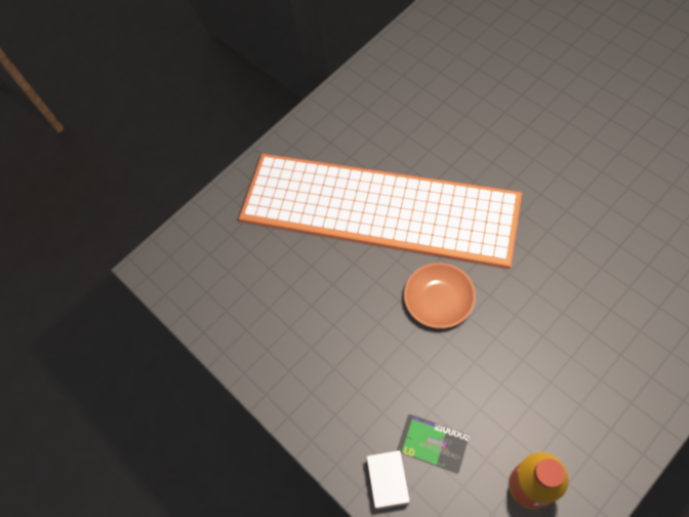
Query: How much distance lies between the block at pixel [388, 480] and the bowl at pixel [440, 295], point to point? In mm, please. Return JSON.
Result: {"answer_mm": 277}
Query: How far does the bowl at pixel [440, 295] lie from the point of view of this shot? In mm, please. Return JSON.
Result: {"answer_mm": 944}
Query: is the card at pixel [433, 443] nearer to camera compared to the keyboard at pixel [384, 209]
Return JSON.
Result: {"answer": true}
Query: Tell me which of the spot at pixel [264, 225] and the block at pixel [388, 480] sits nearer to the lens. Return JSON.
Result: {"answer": "block at pixel [388, 480]"}
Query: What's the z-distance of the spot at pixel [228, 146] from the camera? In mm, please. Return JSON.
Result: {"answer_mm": 2134}
